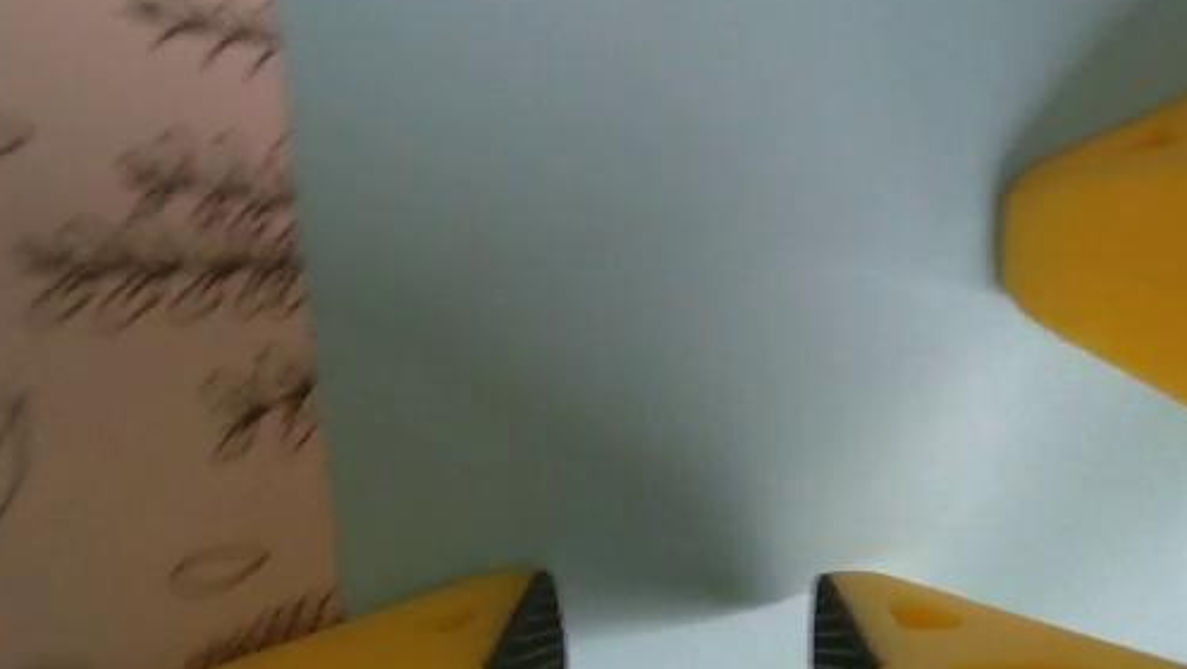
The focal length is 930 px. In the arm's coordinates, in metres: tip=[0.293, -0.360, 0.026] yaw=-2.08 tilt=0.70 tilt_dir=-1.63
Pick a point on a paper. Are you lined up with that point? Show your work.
Paper: pixel (118, 514)
Spot straight below the gripper: (635, 576)
Error right in the image ≈ -0.047 m
Error up in the image ≈ 0.021 m
Image right, in the arm's axes = (cos(yaw), sin(yaw)) = (cos(-2.08), sin(-2.08)) = (-0.487, -0.873)
Image up, in the arm's axes = (-sin(yaw), cos(yaw)) = (0.873, -0.487)
Move = error right × image right + error up × image up = -0.047 × (-0.487, -0.873) + 0.021 × (0.873, -0.487) = (0.041, 0.031) m
New position = tip + move = (0.293, -0.360) + (0.041, 0.031) = (0.334, -0.329) m
Distance to move = √(0.041² + 0.031²) = 0.051 m
Lined up (within 0.02 m)? 0.051 ≥ 0.02, so no
